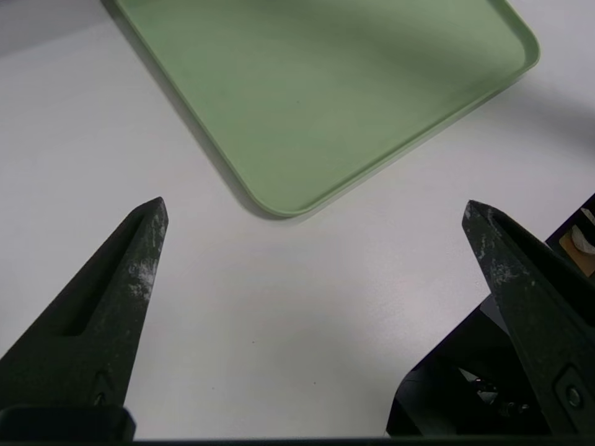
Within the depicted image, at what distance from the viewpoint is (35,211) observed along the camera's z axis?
0.26 meters

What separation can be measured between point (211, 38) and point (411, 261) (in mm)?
254

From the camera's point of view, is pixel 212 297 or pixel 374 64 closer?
pixel 212 297

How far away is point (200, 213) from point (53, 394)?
23.7 centimetres

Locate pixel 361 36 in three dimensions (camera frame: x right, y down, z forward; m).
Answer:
(0.062, -0.181, 0.389)

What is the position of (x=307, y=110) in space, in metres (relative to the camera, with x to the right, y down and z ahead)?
(0.008, -0.097, 0.346)

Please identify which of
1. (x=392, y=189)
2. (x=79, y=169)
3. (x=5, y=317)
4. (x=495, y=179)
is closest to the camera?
(x=5, y=317)

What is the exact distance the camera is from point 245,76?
0.34m

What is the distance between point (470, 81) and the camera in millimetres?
410

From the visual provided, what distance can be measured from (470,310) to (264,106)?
0.24m

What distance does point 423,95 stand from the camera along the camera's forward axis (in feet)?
1.27

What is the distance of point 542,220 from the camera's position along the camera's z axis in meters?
0.38

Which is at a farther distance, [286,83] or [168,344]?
[286,83]

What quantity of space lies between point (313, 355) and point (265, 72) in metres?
0.24

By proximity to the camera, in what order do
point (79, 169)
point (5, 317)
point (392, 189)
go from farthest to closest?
point (392, 189), point (79, 169), point (5, 317)

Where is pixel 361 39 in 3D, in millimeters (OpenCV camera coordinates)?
(61, -177, 387)

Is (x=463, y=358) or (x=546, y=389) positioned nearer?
(x=546, y=389)

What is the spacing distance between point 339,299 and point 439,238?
0.11m

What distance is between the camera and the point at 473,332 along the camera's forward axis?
40.4 centimetres

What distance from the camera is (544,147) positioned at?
0.41 metres

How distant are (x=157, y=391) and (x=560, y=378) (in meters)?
0.23

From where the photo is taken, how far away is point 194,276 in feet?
0.92

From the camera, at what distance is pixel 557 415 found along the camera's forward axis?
84 millimetres
